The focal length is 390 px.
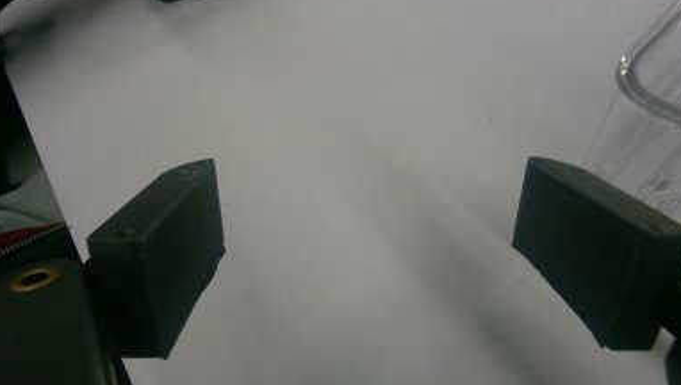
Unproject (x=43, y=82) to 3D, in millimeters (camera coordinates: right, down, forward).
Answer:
(-220, -81, 285)

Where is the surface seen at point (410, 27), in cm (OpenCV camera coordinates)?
(3.7, -8.6, 20.1)

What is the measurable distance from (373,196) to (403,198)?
0.043 feet

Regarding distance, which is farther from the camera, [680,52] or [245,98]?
[245,98]

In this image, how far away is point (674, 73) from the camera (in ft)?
0.487

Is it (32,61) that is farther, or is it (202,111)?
(32,61)

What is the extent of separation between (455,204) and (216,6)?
0.698ft

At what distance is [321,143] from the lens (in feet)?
0.610

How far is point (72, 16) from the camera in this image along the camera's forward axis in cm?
31.5

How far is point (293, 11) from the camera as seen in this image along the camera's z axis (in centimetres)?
23.4

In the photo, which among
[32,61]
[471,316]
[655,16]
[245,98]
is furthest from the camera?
[32,61]

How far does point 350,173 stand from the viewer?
0.174m

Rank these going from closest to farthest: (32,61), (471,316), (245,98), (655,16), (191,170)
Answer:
(191,170), (471,316), (655,16), (245,98), (32,61)

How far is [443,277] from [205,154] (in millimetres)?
136

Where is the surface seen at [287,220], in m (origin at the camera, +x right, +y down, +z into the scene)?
(-0.023, 0.012, 0.173)

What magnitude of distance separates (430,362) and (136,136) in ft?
0.659

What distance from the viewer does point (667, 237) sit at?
0.064 meters

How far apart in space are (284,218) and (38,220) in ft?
0.705

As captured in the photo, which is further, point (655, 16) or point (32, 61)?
point (32, 61)

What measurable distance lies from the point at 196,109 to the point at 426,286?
0.529 feet

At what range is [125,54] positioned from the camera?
26.8 centimetres

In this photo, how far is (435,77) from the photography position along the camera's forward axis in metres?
0.182

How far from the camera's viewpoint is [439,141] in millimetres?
167
